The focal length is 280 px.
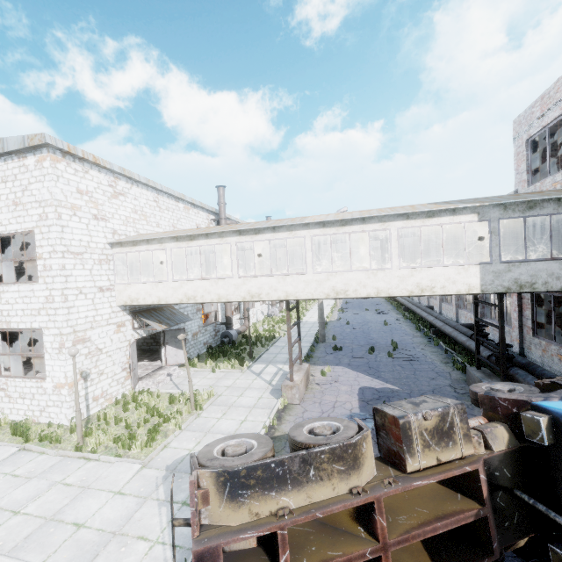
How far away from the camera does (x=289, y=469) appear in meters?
4.07

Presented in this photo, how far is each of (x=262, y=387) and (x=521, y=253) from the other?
1439 cm

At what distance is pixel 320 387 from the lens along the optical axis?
1352 centimetres

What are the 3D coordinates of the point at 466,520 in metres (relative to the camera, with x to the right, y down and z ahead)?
(2.91, 3.76, 4.41)

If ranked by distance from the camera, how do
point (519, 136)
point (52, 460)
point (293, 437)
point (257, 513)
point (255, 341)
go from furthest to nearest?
point (255, 341)
point (519, 136)
point (52, 460)
point (293, 437)
point (257, 513)

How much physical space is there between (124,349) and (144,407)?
3.51 metres

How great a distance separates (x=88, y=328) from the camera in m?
12.1

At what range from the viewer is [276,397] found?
1273 cm

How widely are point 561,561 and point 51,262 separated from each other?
52.7 ft

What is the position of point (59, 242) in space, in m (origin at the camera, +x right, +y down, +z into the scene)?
(-8.77, -1.51, 11.12)

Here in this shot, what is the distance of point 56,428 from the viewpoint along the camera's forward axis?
11031 millimetres

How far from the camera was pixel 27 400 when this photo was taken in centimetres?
1175

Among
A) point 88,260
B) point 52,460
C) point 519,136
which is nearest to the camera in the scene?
point 52,460

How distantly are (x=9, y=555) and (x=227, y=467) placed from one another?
619 centimetres

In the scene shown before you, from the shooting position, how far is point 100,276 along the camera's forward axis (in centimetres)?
1285

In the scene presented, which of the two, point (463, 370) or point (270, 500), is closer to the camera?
point (270, 500)

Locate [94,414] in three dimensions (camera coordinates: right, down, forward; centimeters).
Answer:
(-805, 574, 1212)

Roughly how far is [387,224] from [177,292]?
30.6 ft

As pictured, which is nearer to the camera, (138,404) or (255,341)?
(138,404)

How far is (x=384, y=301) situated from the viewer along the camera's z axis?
46.3 m

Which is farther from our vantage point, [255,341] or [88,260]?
[255,341]

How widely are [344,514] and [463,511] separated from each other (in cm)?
192

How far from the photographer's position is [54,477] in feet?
27.1
